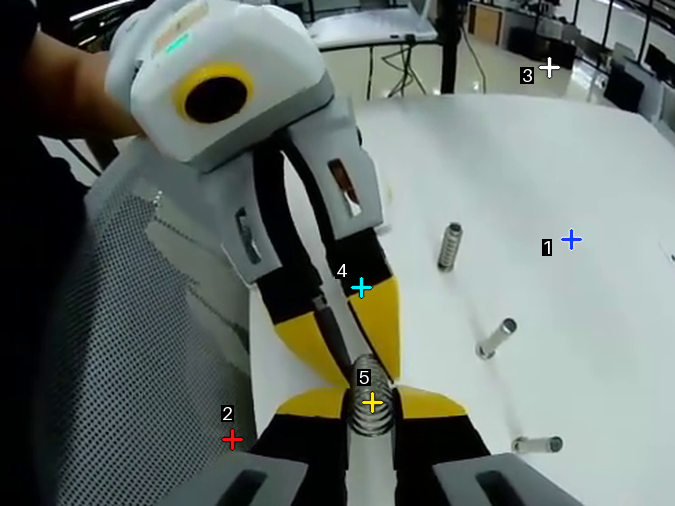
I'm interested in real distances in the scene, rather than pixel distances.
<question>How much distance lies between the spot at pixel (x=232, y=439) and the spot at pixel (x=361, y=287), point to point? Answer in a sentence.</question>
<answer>The spot at pixel (x=232, y=439) and the spot at pixel (x=361, y=287) sit about 20.3 cm from each other.</answer>
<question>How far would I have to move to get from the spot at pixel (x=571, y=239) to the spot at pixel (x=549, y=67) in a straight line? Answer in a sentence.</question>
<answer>As the crow flies, the spot at pixel (x=571, y=239) to the spot at pixel (x=549, y=67) is 443.6 cm.</answer>
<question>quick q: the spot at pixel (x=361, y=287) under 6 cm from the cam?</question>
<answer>No</answer>
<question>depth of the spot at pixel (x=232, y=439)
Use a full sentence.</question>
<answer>The camera's distance to the spot at pixel (x=232, y=439) comes out to 20.7 cm.</answer>
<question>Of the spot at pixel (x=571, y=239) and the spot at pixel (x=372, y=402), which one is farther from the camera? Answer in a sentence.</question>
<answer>From the camera's viewpoint, the farther of the spot at pixel (x=372, y=402) and the spot at pixel (x=571, y=239) is the spot at pixel (x=571, y=239).</answer>
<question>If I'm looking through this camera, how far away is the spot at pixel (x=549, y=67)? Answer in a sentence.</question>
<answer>In camera coordinates, the spot at pixel (x=549, y=67) has a depth of 264.9 cm.</answer>
